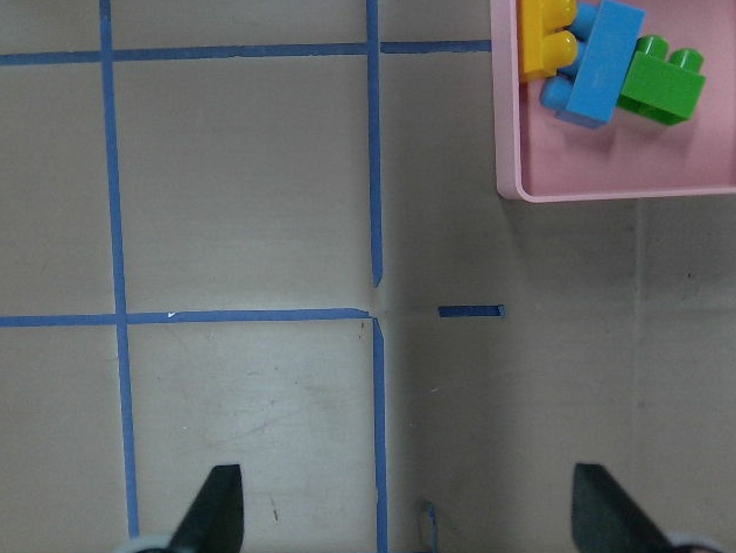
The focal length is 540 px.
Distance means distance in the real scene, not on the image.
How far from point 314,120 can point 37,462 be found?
420mm

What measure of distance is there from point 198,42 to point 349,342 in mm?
304

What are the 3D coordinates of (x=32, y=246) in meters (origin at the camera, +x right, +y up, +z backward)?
(-0.313, 0.028, -0.504)

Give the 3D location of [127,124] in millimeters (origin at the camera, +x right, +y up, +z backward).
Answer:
(-219, 139, -494)

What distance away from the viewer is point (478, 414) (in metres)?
0.509

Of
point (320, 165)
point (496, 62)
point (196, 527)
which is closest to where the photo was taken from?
point (196, 527)

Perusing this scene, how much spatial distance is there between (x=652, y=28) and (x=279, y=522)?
56.9cm

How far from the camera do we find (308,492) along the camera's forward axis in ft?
1.698

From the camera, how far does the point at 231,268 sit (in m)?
0.503

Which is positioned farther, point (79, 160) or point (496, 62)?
point (79, 160)

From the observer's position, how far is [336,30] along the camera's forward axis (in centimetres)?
48.5

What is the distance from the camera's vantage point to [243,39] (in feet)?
1.598

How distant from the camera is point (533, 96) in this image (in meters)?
0.482

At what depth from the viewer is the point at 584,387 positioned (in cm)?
50.5

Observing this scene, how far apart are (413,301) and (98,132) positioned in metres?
0.328

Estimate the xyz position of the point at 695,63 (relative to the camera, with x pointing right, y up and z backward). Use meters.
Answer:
(0.274, 0.178, -0.451)

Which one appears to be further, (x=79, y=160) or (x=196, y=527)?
(x=79, y=160)

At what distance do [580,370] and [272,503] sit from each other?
318 mm

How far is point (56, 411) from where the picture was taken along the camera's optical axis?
1.693 ft

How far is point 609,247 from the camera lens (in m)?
0.495

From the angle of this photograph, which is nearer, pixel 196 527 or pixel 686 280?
pixel 196 527

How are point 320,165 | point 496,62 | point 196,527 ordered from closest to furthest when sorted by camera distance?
1. point 196,527
2. point 496,62
3. point 320,165

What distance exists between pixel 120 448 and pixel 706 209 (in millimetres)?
590
